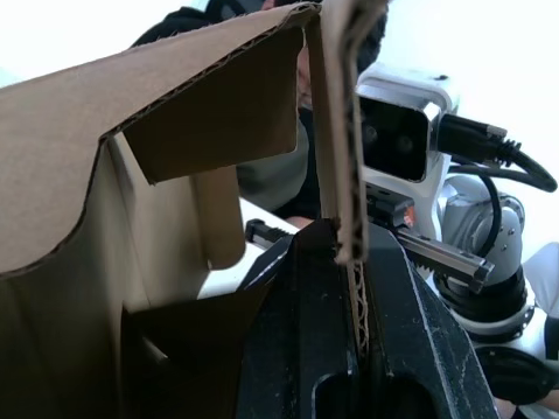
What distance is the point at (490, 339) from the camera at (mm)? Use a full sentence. The point at (490, 339) lies at roughly 337 mm from the camera.
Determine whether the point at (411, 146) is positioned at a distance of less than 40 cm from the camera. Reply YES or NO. YES
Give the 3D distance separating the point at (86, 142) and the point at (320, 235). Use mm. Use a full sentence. Between the point at (86, 142) and the point at (320, 235), the distance is 39 mm.
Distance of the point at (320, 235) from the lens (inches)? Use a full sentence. The camera sees the point at (320, 235) at a depth of 3.1 in.
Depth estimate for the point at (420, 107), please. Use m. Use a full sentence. Relative to the camera, the point at (420, 107) sits at a depth of 0.195 m.
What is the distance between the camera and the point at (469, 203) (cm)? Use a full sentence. The camera is separated from the point at (469, 203) by 28.0 cm.
